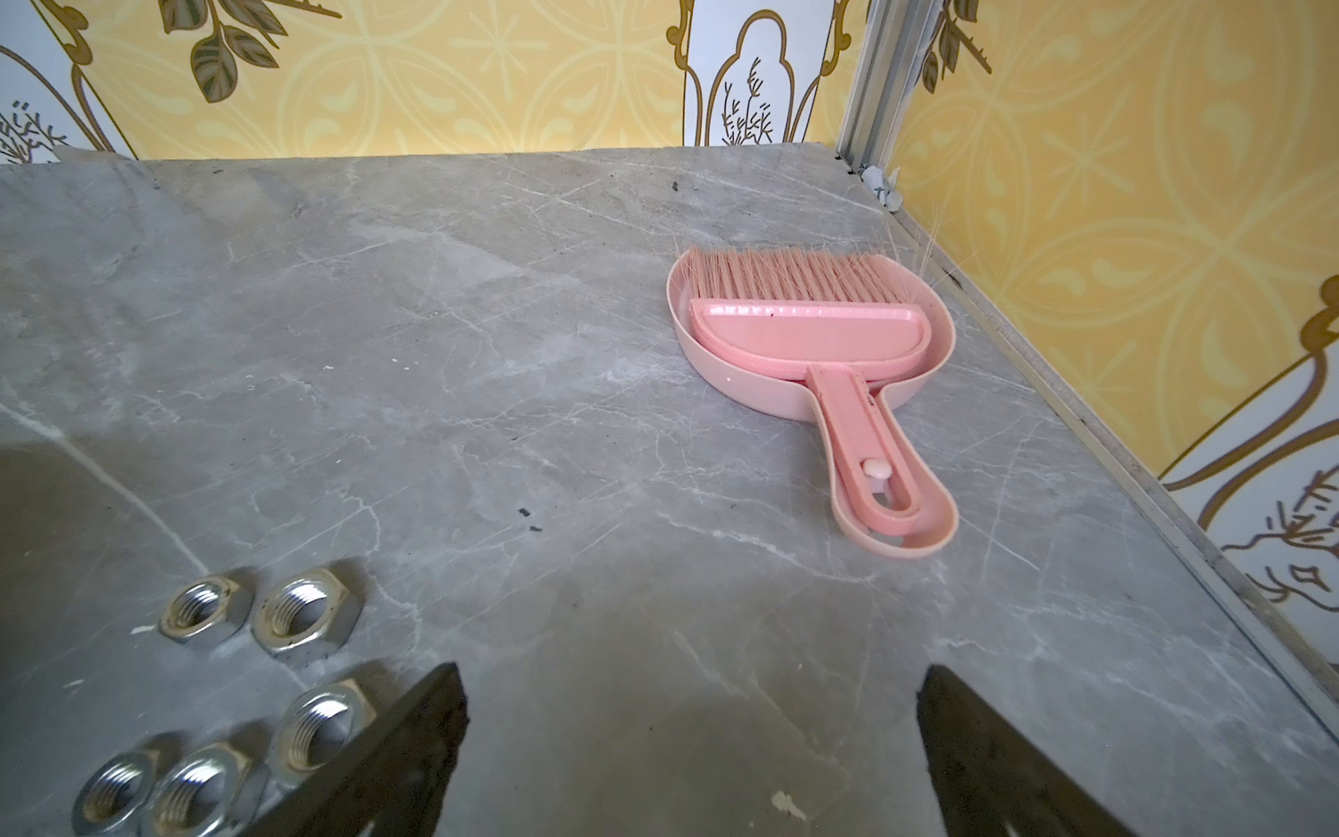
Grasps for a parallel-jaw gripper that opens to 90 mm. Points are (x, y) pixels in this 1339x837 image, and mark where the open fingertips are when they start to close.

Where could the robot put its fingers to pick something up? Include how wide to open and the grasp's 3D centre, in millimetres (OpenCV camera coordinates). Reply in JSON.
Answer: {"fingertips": [[141, 686], [271, 557]], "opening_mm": 42, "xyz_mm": [-155, 60, 154]}

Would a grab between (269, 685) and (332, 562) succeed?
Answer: Yes

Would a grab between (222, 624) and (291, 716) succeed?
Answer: No

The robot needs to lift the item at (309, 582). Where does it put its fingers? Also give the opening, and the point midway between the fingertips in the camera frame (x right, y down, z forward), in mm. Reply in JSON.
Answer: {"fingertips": [[240, 695], [373, 557]], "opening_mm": 47, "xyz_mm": [-122, 61, 155]}

